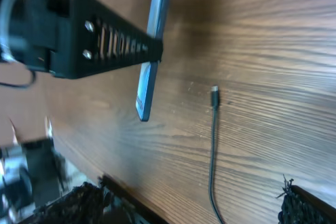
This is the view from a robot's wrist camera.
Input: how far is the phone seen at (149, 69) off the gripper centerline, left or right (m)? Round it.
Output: left by 0.05
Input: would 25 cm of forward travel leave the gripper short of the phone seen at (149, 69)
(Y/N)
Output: N
